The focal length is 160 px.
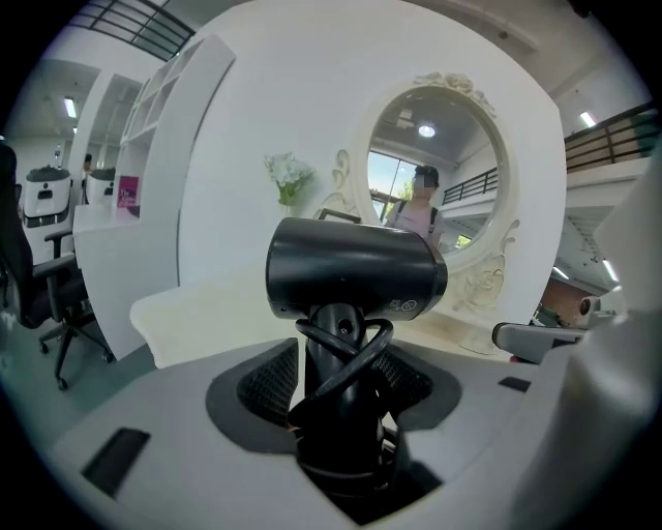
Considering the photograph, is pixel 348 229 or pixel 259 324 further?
pixel 259 324

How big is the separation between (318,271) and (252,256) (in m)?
0.569

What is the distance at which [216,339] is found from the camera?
0.197 metres

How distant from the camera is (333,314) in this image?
0.096m

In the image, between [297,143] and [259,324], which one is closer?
[259,324]

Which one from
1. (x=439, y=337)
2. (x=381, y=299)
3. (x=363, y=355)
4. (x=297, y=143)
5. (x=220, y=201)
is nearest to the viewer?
(x=363, y=355)

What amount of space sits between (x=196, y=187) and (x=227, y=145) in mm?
288

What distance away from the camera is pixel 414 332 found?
14.34 inches

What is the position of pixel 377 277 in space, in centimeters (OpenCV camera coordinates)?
(2.9, 1.0, 9.9)

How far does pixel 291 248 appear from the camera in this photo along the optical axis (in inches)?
3.84

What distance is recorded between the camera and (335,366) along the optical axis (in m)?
0.085

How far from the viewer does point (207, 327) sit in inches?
8.12

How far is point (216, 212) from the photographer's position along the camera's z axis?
1.954 feet

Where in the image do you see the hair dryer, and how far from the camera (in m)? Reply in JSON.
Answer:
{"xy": [357, 271], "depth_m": 0.098}

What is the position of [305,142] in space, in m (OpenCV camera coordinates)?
(-0.090, -0.404, 0.440)

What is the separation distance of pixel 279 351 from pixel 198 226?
90.0cm

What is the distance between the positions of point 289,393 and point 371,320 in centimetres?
7.9

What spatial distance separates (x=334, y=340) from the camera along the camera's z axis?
0.088 metres
